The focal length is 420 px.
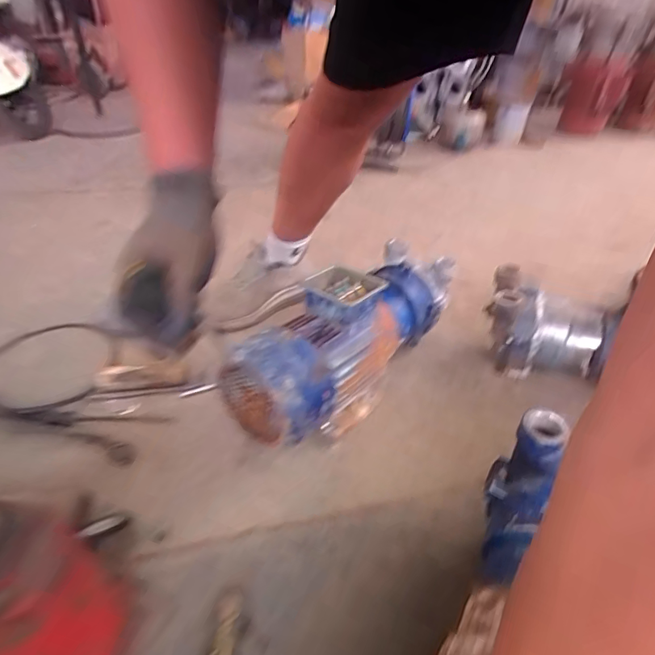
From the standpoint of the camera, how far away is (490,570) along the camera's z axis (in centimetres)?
40.3

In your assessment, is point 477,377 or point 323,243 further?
point 323,243

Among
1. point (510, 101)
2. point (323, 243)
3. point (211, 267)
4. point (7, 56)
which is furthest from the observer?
point (510, 101)

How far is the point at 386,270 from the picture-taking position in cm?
83.6

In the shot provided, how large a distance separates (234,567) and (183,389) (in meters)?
0.35

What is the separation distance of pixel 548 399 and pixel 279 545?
58.5cm

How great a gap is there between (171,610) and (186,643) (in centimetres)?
4.2

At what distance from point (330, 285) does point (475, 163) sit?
1686 mm

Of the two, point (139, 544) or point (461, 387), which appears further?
point (461, 387)

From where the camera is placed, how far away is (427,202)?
179.8 cm

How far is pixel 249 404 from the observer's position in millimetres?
607

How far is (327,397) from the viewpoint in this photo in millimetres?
589

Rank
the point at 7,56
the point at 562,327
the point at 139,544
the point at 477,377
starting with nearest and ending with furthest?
the point at 139,544 < the point at 562,327 < the point at 477,377 < the point at 7,56

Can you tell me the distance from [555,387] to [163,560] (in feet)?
2.41

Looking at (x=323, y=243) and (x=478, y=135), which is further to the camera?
(x=478, y=135)

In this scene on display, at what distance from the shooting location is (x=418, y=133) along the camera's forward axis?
2.57 meters

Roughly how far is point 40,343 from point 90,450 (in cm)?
32.3

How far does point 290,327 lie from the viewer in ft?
2.05

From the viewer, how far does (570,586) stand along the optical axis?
124mm

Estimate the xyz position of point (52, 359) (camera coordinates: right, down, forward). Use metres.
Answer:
(-0.525, 0.061, 0.830)

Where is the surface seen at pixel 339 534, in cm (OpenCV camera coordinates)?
(1.7, 27.4, 55.5)

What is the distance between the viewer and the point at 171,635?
45.7 centimetres

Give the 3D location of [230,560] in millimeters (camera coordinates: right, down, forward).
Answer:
(-120, 290, 525)
